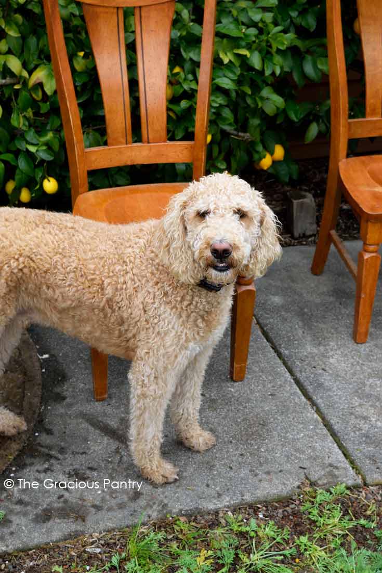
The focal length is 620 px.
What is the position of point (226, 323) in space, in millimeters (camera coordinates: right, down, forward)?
(141, 147, 2441)

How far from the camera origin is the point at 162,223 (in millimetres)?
2191

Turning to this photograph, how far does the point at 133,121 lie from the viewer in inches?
144

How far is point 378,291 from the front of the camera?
375 cm

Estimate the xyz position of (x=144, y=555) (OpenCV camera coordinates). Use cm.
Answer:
(-16, 94, 217)

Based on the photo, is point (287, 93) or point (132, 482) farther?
point (287, 93)

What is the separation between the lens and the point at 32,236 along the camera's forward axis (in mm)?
2254

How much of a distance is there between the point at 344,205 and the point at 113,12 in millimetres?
2504

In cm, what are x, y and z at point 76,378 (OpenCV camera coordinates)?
(-56, 45, 305)

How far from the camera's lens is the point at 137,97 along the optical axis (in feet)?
11.6

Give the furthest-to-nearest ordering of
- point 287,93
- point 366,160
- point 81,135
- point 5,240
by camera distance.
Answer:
point 287,93 → point 366,160 → point 81,135 → point 5,240

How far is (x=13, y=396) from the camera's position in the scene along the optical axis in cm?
293

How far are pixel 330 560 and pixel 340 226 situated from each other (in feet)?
8.96

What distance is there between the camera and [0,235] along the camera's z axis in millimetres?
2232

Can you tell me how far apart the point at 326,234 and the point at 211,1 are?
1487 millimetres

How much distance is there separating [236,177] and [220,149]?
6.07ft

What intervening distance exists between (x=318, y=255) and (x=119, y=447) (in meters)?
1.81

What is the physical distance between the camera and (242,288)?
2.79 m

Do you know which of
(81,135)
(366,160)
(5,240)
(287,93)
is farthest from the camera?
(287,93)

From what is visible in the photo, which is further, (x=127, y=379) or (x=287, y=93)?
(x=287, y=93)

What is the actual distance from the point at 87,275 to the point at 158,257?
10.5 inches

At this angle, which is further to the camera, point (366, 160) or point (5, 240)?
point (366, 160)

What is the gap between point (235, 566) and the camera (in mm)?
2158
